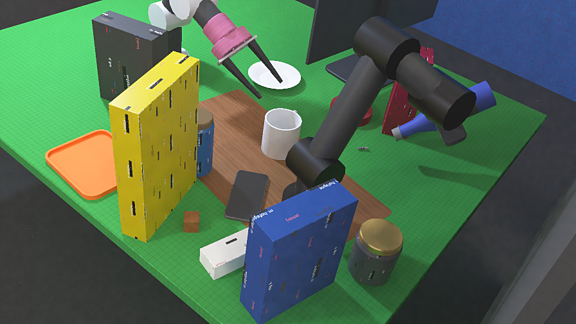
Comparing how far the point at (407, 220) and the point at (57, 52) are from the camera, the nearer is the point at (407, 220).
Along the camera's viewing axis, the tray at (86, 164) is 112.4cm out.
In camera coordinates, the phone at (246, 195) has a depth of 110.7cm.
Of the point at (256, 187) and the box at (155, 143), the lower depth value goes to the box at (155, 143).
